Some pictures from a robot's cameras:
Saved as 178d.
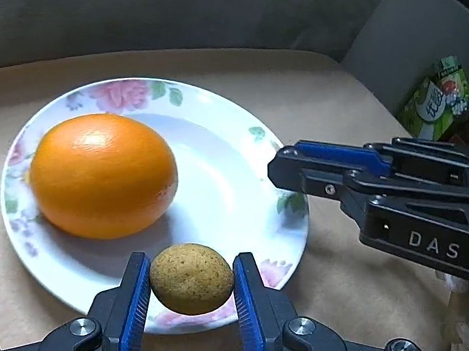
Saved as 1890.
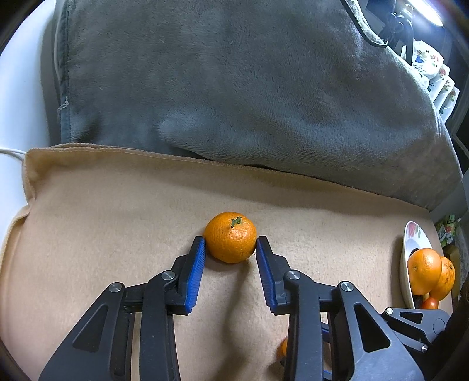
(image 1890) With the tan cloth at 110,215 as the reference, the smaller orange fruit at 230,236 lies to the right in the picture.
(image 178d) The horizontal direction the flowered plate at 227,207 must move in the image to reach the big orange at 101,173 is left.
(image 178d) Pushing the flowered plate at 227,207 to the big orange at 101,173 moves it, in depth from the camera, closer
